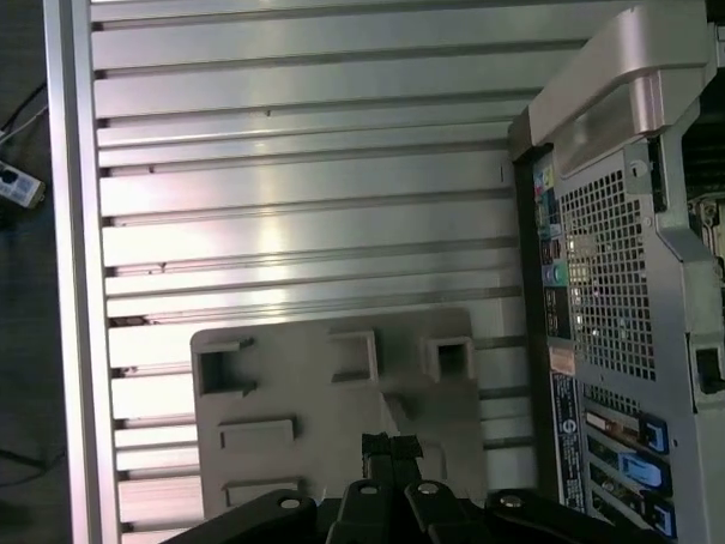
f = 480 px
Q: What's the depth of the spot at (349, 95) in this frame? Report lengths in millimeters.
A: The camera is 382 millimeters from the spot at (349, 95).
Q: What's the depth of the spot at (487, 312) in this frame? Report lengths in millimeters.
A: The camera is 377 millimeters from the spot at (487, 312).
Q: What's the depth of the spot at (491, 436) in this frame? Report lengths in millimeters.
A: The camera is 373 millimeters from the spot at (491, 436).
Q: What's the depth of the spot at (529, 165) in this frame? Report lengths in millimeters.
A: The camera is 362 millimeters from the spot at (529, 165).
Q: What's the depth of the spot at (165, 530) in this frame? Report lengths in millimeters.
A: The camera is 361 millimeters from the spot at (165, 530).
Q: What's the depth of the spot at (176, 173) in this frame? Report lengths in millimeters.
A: The camera is 376 millimeters from the spot at (176, 173).
